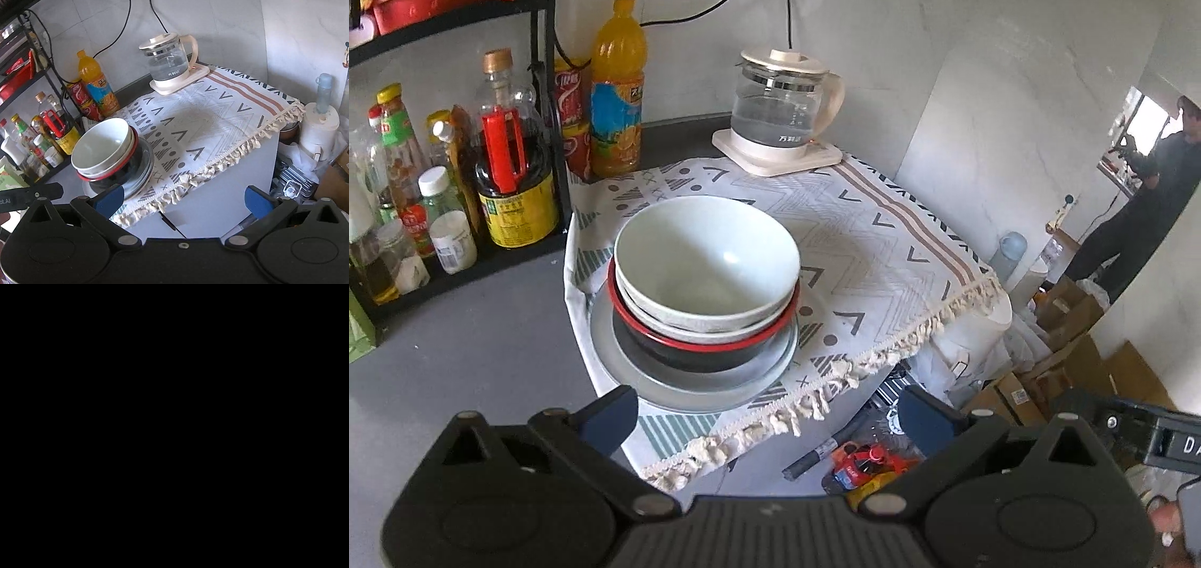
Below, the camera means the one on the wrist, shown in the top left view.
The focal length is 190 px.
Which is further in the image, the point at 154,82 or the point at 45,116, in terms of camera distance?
the point at 154,82

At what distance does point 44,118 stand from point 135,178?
14.32 inches

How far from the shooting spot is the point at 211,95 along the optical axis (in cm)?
58.7

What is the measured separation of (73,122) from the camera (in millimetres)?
521

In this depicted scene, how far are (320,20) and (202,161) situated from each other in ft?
3.019

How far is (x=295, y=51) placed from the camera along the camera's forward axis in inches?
32.81

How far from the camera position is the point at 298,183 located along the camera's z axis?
782 mm

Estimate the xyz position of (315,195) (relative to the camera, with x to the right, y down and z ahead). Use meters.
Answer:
(0.735, 0.284, 0.754)

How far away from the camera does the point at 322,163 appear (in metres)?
0.722

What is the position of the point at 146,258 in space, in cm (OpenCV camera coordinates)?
(-0.9, 3.5, 4.8)

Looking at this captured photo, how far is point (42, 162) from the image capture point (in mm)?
566

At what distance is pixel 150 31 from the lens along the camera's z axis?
2.226ft

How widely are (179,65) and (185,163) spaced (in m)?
0.377

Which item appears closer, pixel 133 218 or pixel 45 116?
pixel 133 218

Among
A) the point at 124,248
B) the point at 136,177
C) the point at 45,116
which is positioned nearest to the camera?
the point at 124,248

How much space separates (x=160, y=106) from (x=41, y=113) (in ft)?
1.318

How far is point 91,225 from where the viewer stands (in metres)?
0.064

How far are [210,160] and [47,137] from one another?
0.543 metres

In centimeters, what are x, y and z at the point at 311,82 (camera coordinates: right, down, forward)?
(80.3, -35.2, 85.3)

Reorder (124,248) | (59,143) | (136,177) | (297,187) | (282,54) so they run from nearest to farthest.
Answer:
(124,248), (136,177), (59,143), (297,187), (282,54)

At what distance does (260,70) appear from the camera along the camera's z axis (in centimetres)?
109.5

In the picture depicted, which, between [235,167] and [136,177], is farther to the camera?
[235,167]

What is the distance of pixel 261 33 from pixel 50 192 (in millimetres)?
1257
